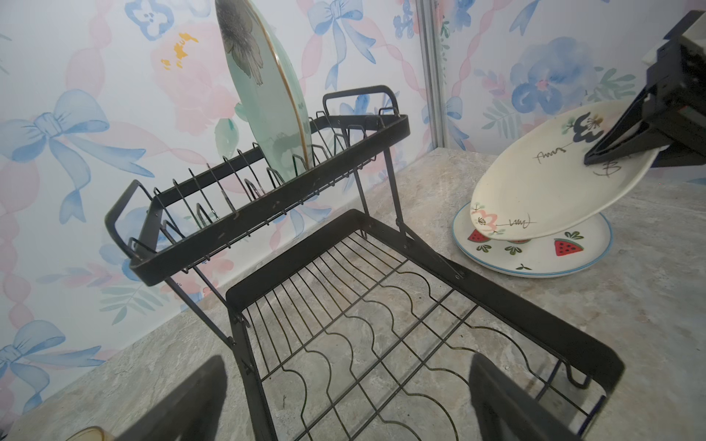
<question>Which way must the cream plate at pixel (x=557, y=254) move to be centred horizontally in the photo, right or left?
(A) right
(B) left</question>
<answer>B</answer>
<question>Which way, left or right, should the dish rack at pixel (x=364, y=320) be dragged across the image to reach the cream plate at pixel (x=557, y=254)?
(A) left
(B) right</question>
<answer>B</answer>
